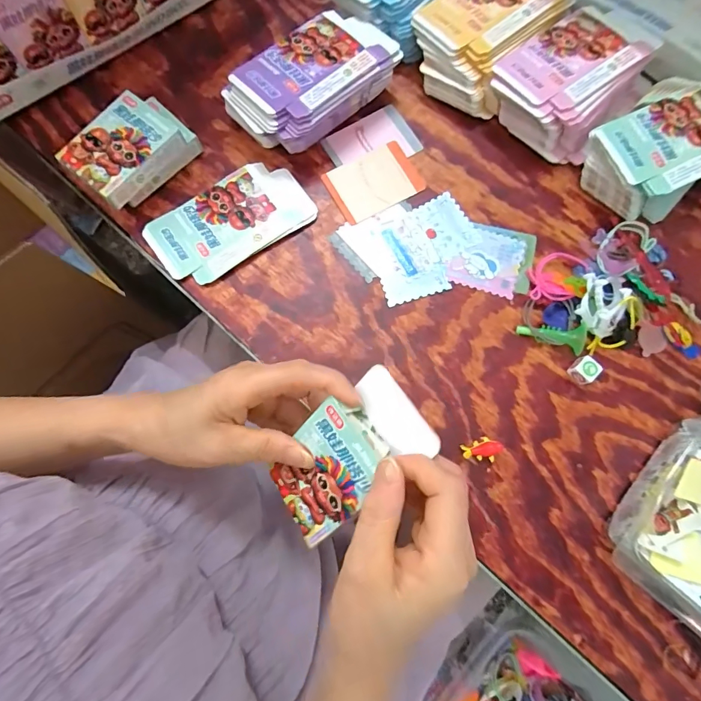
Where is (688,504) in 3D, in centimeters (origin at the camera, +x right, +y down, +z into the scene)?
(26.0, 11.9, 31.3)

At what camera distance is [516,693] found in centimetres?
56.8

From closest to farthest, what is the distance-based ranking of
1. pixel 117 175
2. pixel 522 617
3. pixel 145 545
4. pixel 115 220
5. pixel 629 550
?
pixel 145 545
pixel 629 550
pixel 117 175
pixel 115 220
pixel 522 617

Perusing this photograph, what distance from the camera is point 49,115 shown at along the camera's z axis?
1.426 feet

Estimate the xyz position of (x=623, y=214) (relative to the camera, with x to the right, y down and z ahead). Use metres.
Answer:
(0.269, -0.134, 0.405)

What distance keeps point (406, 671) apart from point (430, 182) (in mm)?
487

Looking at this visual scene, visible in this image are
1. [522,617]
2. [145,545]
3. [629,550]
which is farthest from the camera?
[522,617]

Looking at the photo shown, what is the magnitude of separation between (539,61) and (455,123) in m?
0.09

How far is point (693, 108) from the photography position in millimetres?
387

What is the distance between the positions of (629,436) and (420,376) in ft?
0.64

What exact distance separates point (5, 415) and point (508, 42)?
539mm

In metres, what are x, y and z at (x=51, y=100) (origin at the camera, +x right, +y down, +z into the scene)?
(-0.306, -0.255, 0.431)

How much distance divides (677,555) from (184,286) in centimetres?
47.0

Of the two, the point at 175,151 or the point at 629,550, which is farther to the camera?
the point at 175,151

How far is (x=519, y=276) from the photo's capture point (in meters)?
0.40

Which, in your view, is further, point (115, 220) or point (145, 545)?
point (115, 220)

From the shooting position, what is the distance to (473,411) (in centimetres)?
37.2

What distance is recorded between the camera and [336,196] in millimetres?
417

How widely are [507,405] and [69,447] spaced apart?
344 millimetres

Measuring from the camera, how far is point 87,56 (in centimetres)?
42.5

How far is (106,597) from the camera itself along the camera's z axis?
0.20 meters

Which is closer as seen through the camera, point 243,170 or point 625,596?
point 625,596

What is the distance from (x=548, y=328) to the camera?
0.38 meters
